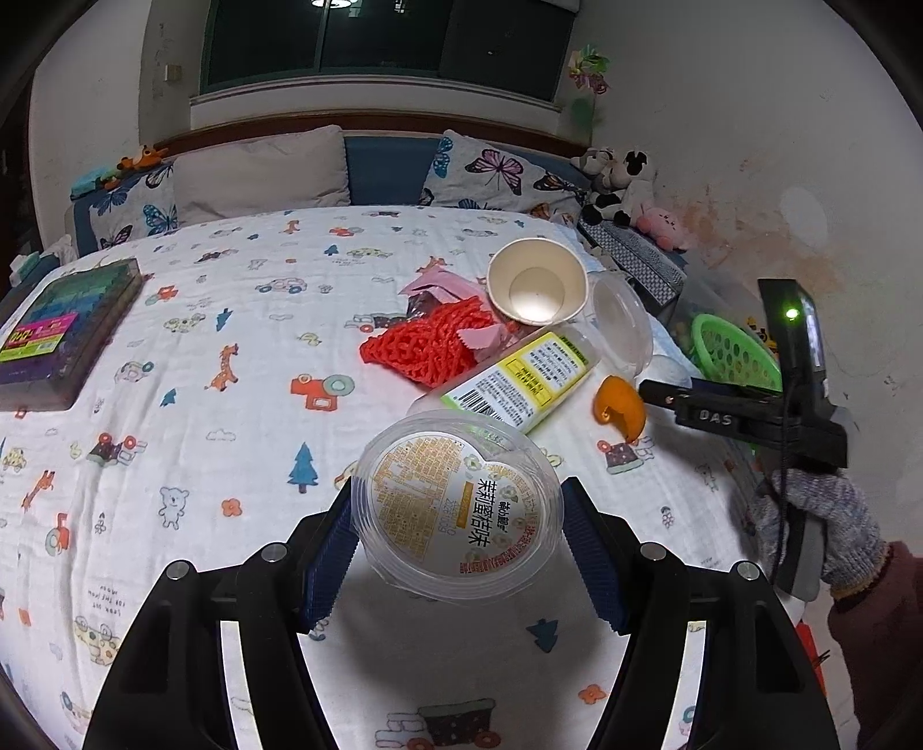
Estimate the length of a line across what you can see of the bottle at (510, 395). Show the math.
Real size ≈ 4.3 cm
Edge pixels: (489, 358), (530, 429)
Apparent size = √((530 − 489)² + (429 − 358)²) = 82 px
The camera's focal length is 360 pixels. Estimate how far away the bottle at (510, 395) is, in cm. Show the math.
Depth = focal length × real size ÷ apparent size = 360 × 4.3 ÷ 82 = 18.9 cm
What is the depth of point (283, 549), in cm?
7.4
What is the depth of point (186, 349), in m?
0.234
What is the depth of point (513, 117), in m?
1.520
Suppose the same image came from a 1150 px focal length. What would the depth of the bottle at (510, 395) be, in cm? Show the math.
Depth = focal length × real size ÷ apparent size = 1150 × 4.3 ÷ 82 = 60.3 cm
